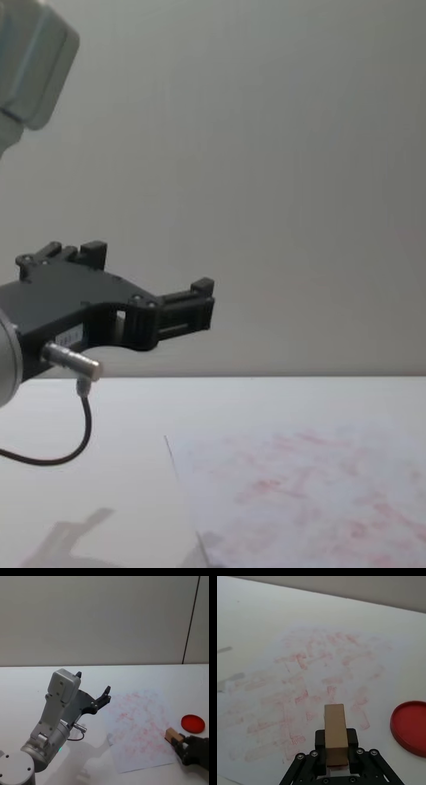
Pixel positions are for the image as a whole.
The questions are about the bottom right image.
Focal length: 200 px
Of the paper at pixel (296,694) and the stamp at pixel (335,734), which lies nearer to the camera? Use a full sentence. Between the stamp at pixel (335,734) and the paper at pixel (296,694), the nearer to the camera turns out to be the stamp.
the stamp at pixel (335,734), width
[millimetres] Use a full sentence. Edge to edge, the stamp at pixel (335,734) spans 18 millimetres.
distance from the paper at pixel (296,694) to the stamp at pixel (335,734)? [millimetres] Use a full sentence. Between the paper at pixel (296,694) and the stamp at pixel (335,734), the distance is 99 millimetres.
